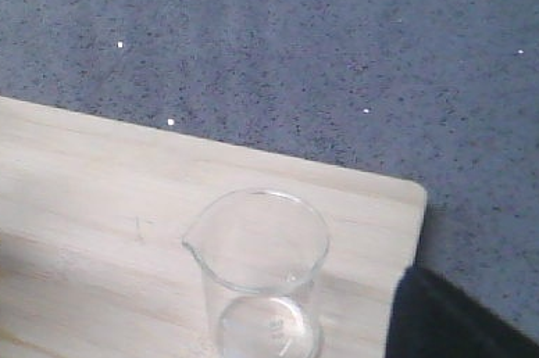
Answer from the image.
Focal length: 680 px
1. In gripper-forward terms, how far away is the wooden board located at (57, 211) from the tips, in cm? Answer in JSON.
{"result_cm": 22.2}
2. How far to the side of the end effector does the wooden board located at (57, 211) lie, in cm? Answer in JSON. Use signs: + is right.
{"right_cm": -6.4}
